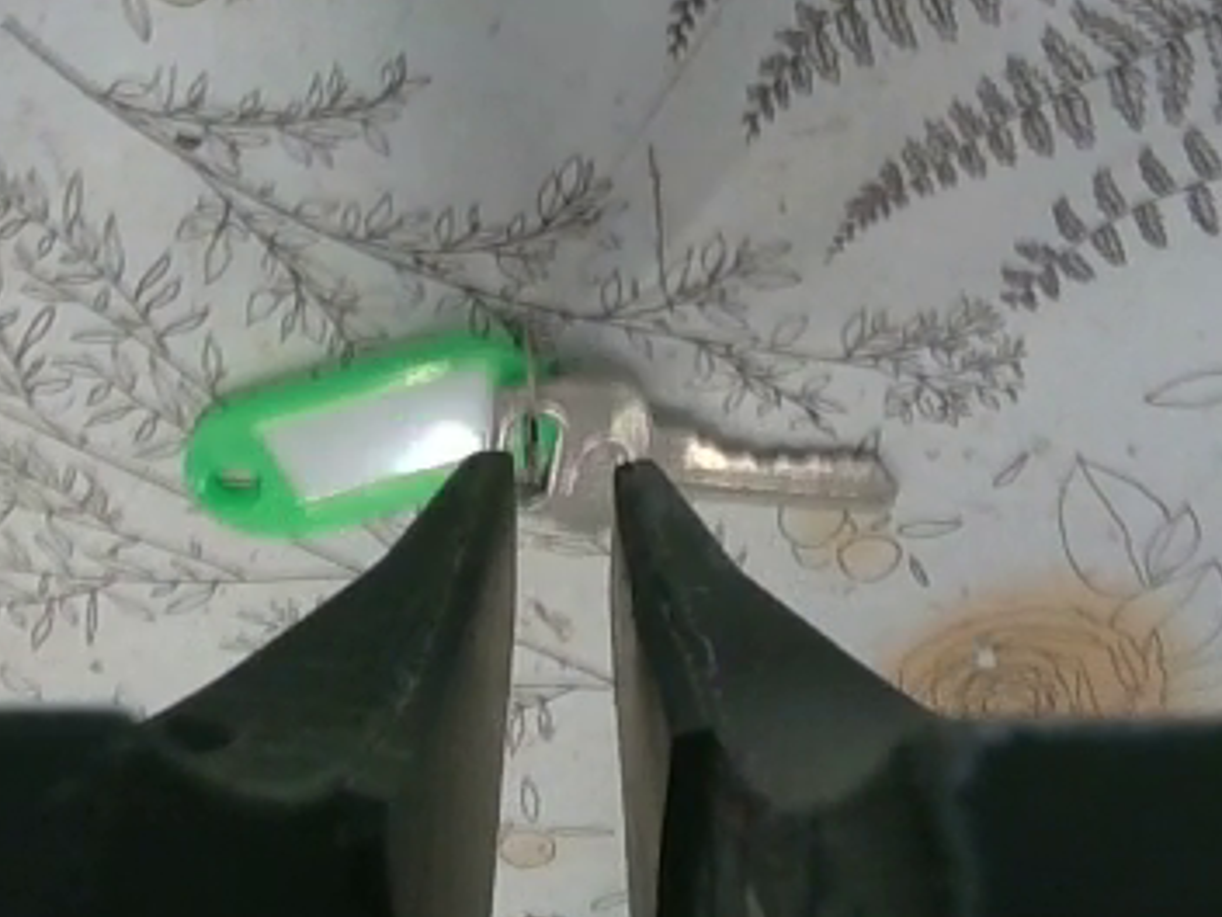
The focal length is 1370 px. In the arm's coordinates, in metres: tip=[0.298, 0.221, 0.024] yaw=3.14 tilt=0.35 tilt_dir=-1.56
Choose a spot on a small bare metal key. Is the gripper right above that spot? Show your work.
Small bare metal key: pixel (605, 422)
Spot straight below the gripper: (563, 395)
Offset right in the image: about 0.006 m
Offset up in the image: about -0.004 m
Image right, in the arm's axes = (cos(yaw), sin(yaw)) = (cos(3.14), sin(3.14)) = (-1.000, 0.002)
Image up, in the arm's axes = (-sin(yaw), cos(yaw)) = (-0.002, -1.000)
Move = offset right * image right + offset up * image up = 0.006 * (-1.000, 0.002) + (-0.004) * (-0.002, -1.000) = (-0.006, 0.004) m
Goal = tip + move = (0.298, 0.221) + (-0.006, 0.004) = (0.292, 0.225) m
Length of the move = sqrt((-0.006)^2 + 0.004^2) = 0.007 m
Lined up (within 0.02 m)? 0.007 < 0.02, so yes
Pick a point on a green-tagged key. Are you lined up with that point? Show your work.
Green-tagged key: pixel (352, 442)
Spot straight below the gripper: (563, 395)
Offset right in the image: about -0.026 m
Offset up in the image: about -0.006 m
Image right, in the arm's axes = (cos(yaw), sin(yaw)) = (cos(3.14), sin(3.14)) = (-1.000, 0.002)
Image up, in the arm's axes = (-sin(yaw), cos(yaw)) = (-0.002, -1.000)
Move = offset right * image right + offset up * image up = -0.026 * (-1.000, 0.002) + (-0.006) * (-0.002, -1.000) = (0.026, 0.006) m
Goal = tip + move = (0.298, 0.221) + (0.026, 0.006) = (0.324, 0.227) m
Length of the move = sqrt(0.026^2 + 0.006^2) = 0.027 m
Lined up (within 0.02 m)? 0.027 >= 0.02, so no
